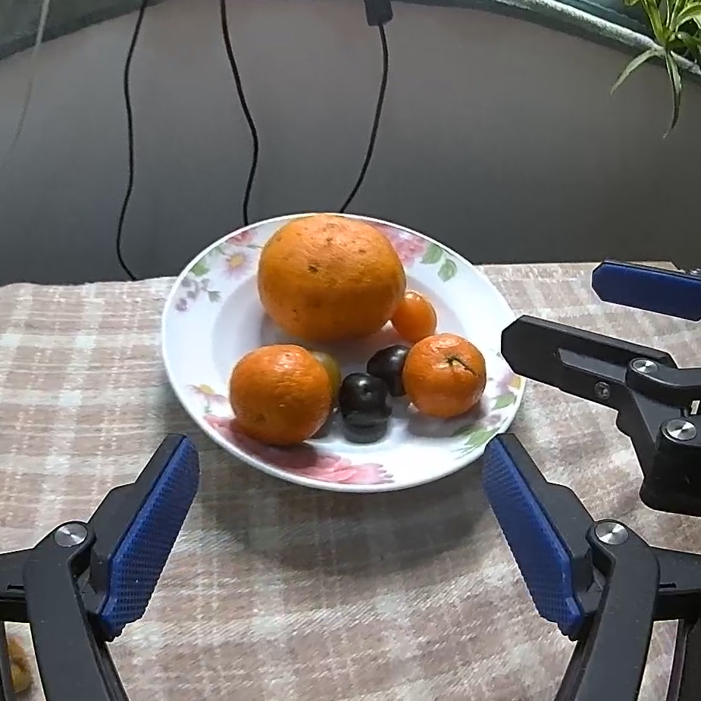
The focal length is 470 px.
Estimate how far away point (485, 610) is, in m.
0.157
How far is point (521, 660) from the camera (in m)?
0.138
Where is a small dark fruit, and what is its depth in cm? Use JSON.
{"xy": [386, 364], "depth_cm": 21.8}
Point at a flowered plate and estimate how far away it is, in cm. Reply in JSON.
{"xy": [213, 323], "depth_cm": 22.5}
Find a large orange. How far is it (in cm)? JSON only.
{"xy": [280, 392], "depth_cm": 16.1}
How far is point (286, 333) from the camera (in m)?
0.245
